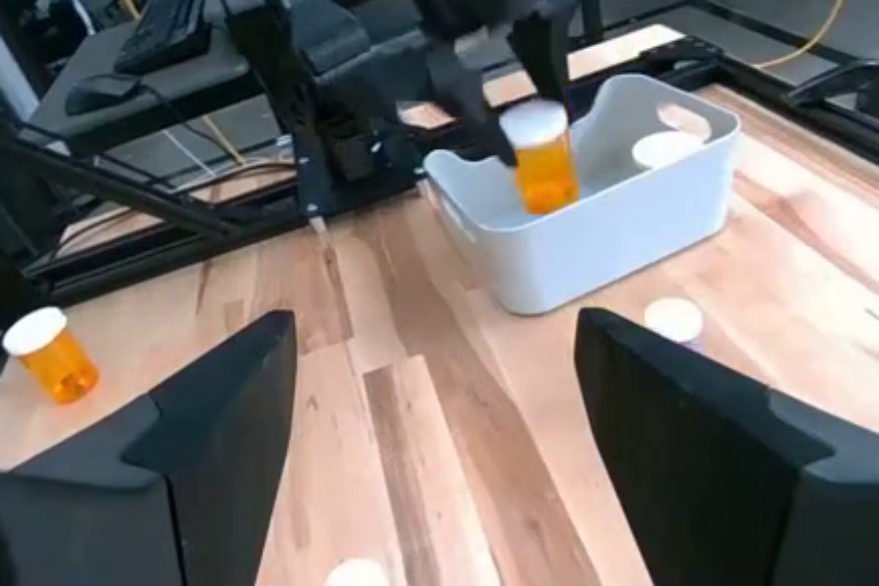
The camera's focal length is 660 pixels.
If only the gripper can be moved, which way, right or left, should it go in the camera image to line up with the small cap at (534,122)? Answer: Right.
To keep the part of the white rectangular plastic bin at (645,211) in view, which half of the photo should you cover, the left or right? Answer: Left.
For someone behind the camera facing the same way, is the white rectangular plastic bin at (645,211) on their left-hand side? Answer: No.
